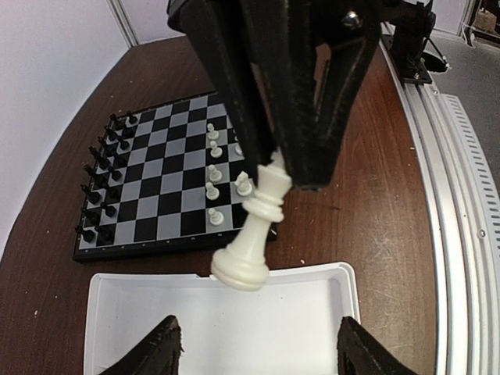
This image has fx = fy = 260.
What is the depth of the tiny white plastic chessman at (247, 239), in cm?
8.0
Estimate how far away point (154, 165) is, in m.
0.357
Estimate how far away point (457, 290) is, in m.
0.224
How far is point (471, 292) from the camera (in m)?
0.217
